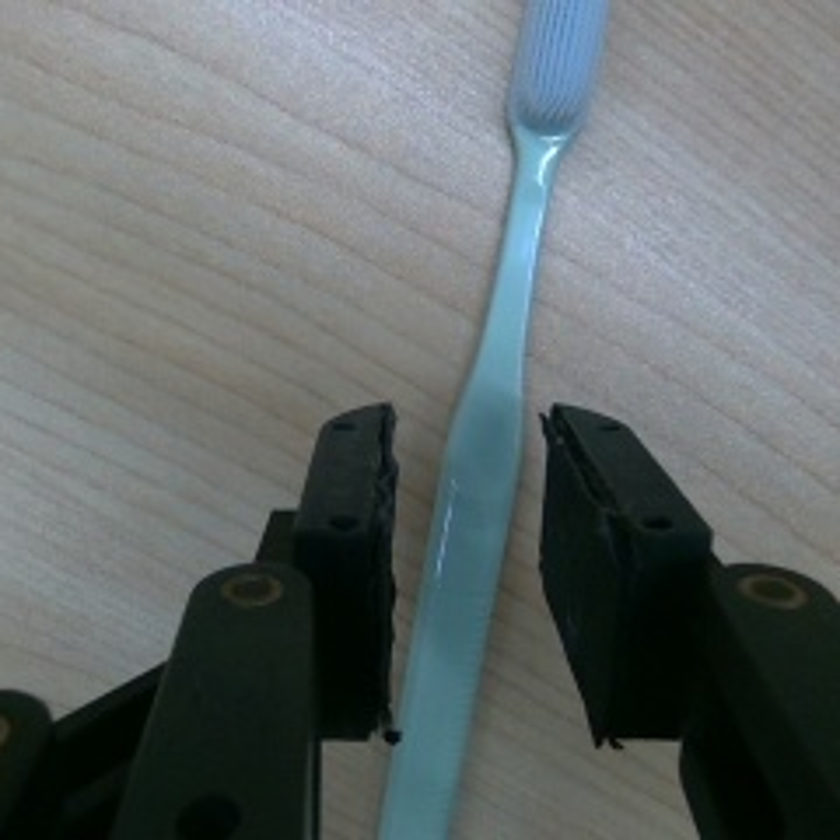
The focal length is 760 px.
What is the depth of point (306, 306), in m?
0.13
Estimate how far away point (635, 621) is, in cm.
7.0
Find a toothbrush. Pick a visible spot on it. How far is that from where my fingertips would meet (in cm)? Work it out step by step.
Where the fingertips would meet: at (464, 464), depth: about 11.2 cm
Toothbrush: at (488, 474), depth: about 12.9 cm
Forward = object depth - fingertip depth = 12.9 - 11.2 = 1.7 cm
Right of the fingertips: about 0.5 cm
Down from the fingertips: about 0.3 cm
Total distance = sqrt(forward^2 + right^2 + down^2) = sqrt(1.7^2 + 0.5^2 + 0.3^2) = 1.8 cm
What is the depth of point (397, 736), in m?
0.14
